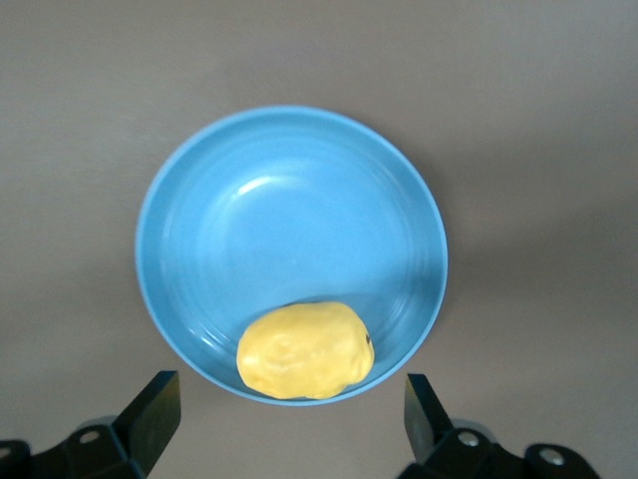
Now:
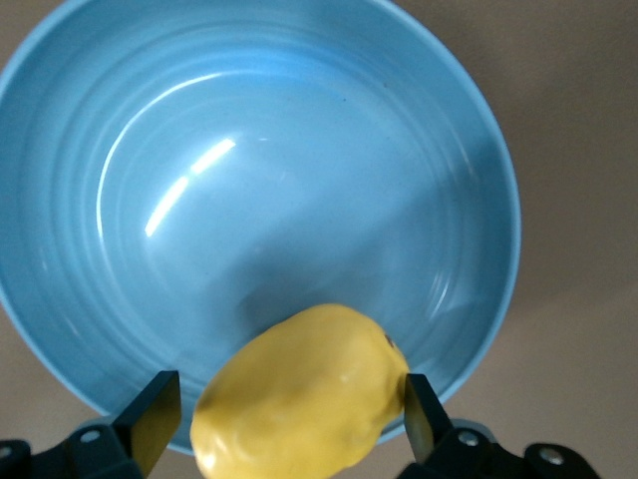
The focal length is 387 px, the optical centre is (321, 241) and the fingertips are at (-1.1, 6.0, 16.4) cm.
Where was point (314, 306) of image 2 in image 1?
[329, 301]
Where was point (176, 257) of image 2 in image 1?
[241, 246]
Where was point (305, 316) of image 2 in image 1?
[322, 304]
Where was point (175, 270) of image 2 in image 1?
[240, 254]
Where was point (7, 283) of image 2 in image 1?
[144, 239]
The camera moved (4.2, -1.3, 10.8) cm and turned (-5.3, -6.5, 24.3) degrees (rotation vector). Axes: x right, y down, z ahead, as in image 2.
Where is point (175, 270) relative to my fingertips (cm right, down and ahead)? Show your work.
Match in image 1: (240, 254)
Lens distortion: small
Without the rotation = (240, 254) rotated by (5.3, 6.5, -24.3) degrees = (289, 242)
Disparity in x = 289 - 175 = 114 px
Pixels from centre = 289 - 321 = -32 px
Depth = (focal length * move right - pixels from centre * move ahead) / disparity = (387 * 4.2 - (-32) * 10.8) / 114 = (1625.4 - (-345.6)) / 114 = 1971 / 114 = 17.3 cm
Right of the camera = (x - centre x) * depth / focal length = (175 - 321) * 17.3 / 387 = -6.5 cm
Down from the camera = (y - centre y) * depth / focal length = (270 - 241) * 17.3 / 387 = 1.3 cm
Offset = (right, down, depth) - fingertips = (-6.5, 1.3, 17.3) - (-1.1, 6.0, 16.4) = (-5.4, -4.7, 0.9) cm
Would closing now pinch that exact spot? no
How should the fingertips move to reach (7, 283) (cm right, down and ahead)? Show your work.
Match in image 1: (144, 239)
Lens distortion: small
Without the rotation = (144, 239) rotated by (5.3, 6.5, -24.3) degrees = (201, 266)
Disparity in x = 201 - 7 = 194 px
Pixels from centre = 201 - 321 = -120 px
Depth = (focal length * move right - pixels from centre * move ahead) / disparity = (387 * 4.2 - (-120) * 10.8) / 194 = (1625.4 - (-1296)) / 194 = 2921.4 / 194 = 15.1 cm
Right of the camera: about -12.4 cm
Down from the camera: about 1.7 cm
Offset = (right, down, depth) - fingertips = (-12.4, 1.7, 15.1) - (-1.1, 6.0, 16.4) = (-11.3, -4.3, -1.3) cm
Would closing now pinch that exact spot? no
